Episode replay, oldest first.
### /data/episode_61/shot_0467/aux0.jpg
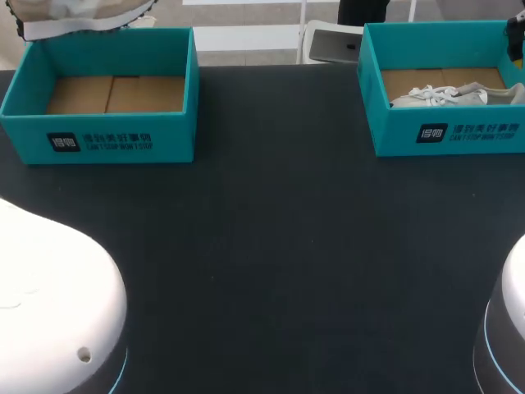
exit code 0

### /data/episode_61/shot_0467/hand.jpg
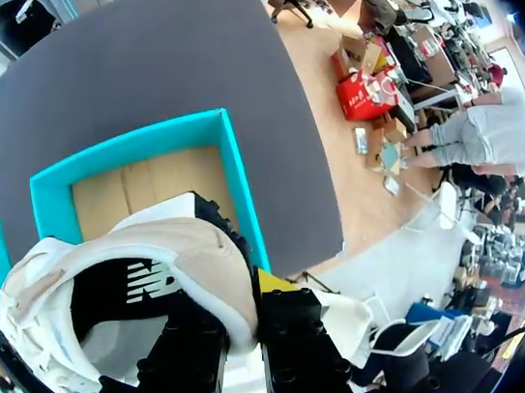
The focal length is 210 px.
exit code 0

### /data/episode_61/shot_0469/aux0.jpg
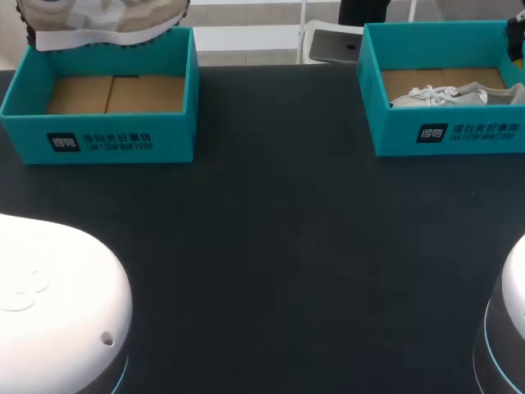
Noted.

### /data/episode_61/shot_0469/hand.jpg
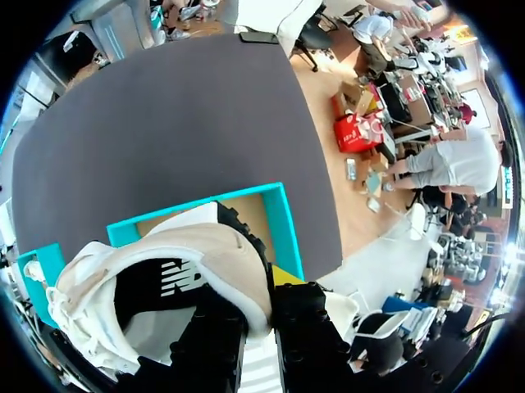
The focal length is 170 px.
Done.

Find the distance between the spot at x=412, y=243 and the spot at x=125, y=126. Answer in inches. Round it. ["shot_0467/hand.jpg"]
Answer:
93
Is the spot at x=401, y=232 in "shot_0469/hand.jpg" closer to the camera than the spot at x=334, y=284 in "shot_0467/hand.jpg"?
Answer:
No
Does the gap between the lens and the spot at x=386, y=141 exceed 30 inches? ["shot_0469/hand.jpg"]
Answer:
Yes
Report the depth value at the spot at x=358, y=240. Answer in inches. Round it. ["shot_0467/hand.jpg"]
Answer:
57
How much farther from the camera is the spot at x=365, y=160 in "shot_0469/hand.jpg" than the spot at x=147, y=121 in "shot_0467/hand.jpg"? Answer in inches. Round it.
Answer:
44
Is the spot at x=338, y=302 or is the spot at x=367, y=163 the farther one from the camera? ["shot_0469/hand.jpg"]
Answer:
spot at x=367, y=163
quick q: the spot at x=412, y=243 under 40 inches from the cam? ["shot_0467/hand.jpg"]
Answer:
No
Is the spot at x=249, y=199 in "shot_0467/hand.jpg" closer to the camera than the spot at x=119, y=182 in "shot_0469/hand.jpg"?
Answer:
Yes
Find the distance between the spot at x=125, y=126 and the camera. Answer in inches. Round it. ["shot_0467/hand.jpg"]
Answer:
14
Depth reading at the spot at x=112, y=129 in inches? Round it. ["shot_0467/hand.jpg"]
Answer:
13
